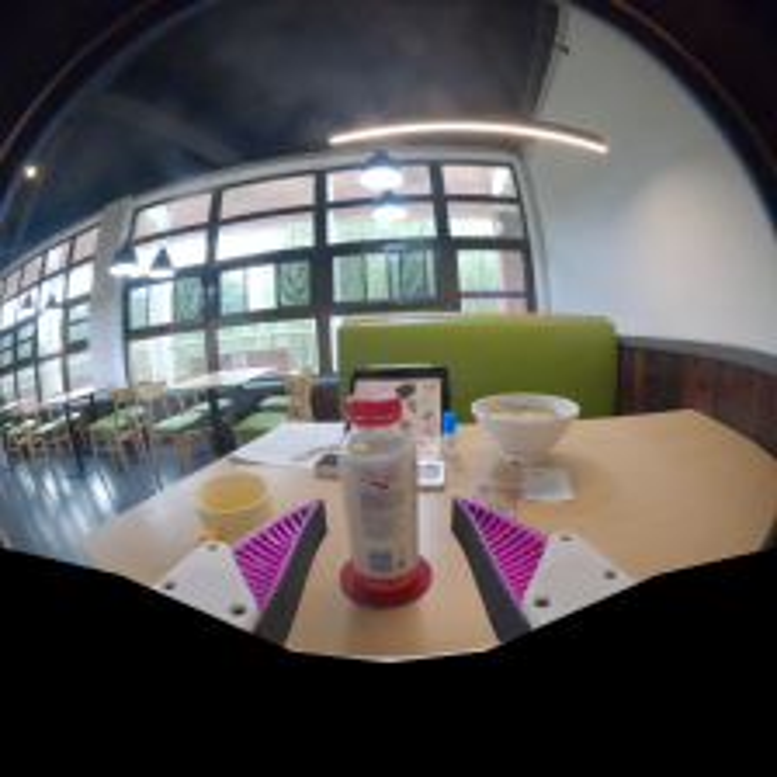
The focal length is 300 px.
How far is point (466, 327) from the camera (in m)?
1.235
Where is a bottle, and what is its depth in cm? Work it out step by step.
Pixel: (379, 494)
Endpoints: (341, 495), (414, 491)
Size in pixels = √((414 − 341)² + (495 − 491)²) = 73 px
Real size ≈ 5.1 cm
Distance = focal length × real size / size in pixels = 300 × 5.1 / 73 = 21.0 cm
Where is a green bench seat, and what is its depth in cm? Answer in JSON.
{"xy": [487, 359], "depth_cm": 123.3}
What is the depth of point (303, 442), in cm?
65.9
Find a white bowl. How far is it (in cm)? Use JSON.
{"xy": [525, 428], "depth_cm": 42.1}
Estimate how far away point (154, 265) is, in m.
1.944
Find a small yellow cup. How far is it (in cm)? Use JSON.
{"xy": [234, 501], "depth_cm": 29.4}
